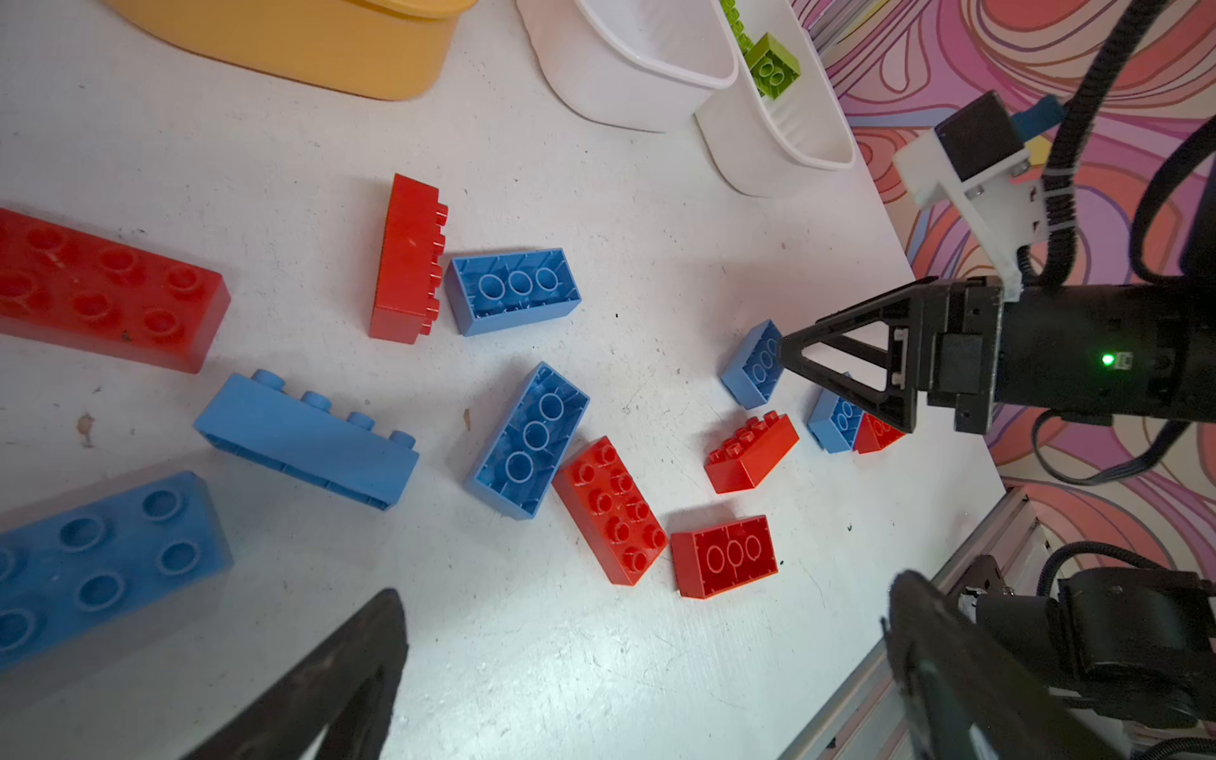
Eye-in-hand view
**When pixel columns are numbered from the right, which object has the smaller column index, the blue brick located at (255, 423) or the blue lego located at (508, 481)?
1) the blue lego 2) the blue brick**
1)

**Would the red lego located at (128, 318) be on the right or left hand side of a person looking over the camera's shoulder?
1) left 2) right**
1)

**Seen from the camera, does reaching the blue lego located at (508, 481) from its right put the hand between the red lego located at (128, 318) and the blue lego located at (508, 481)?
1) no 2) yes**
1)

